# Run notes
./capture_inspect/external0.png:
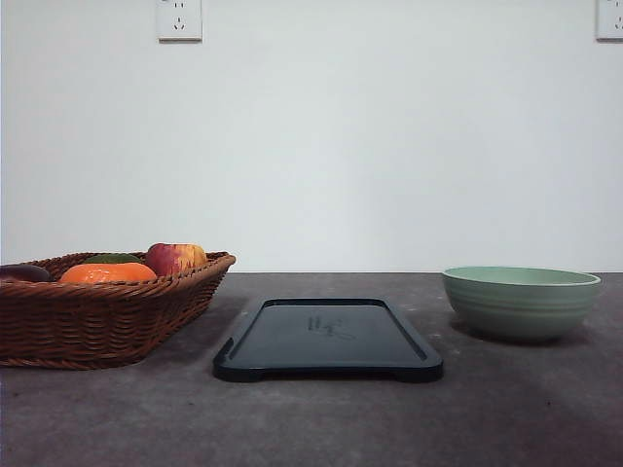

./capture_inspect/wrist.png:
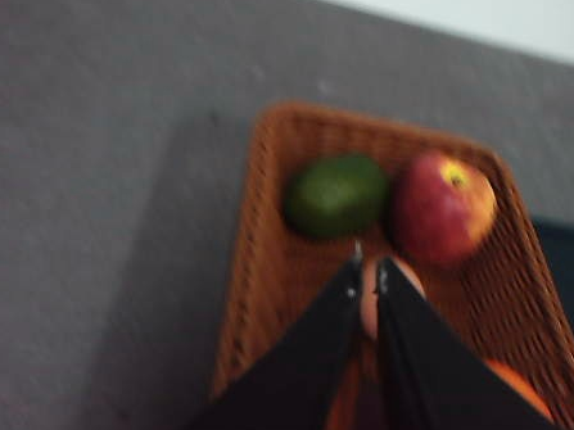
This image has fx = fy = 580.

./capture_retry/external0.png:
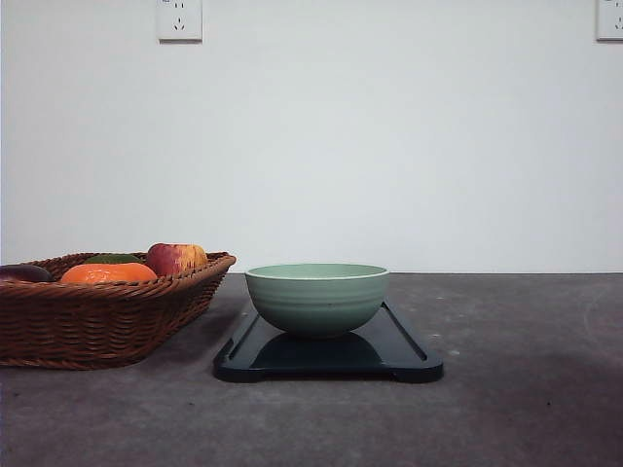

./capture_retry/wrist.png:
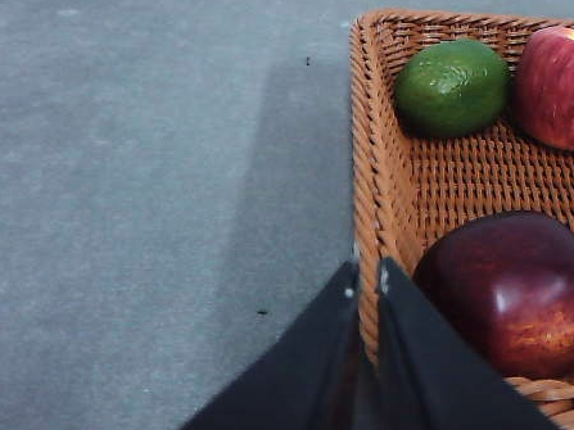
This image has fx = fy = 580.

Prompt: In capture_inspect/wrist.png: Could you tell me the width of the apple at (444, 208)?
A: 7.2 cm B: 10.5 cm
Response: A

